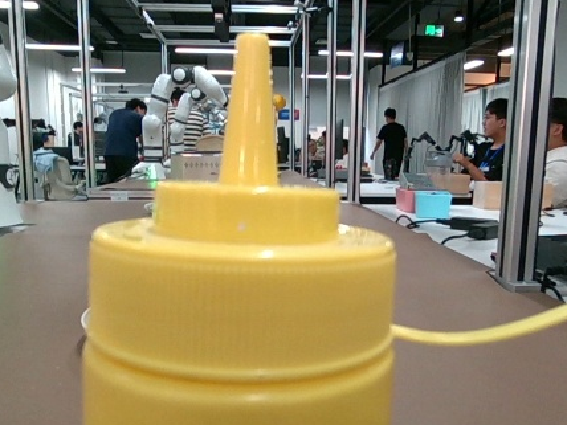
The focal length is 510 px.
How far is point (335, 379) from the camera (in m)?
0.09
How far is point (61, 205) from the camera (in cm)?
168.2
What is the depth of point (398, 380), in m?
0.42
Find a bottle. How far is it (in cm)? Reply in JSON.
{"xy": [240, 362], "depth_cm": 8.3}
